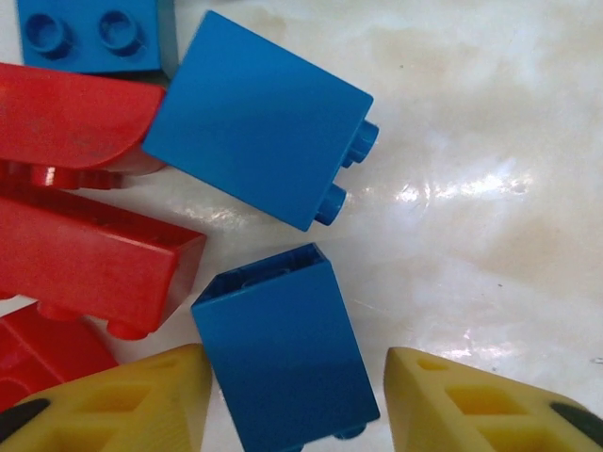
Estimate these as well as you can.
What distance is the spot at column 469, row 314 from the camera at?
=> The depth is 11.4 cm.
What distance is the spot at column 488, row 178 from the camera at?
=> The depth is 11.0 cm.
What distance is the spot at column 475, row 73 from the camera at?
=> The depth is 10.7 cm.
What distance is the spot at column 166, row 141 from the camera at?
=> The depth is 7.5 cm.
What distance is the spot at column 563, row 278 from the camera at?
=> The depth is 11.4 cm.
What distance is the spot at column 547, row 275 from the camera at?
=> The depth is 11.4 cm.
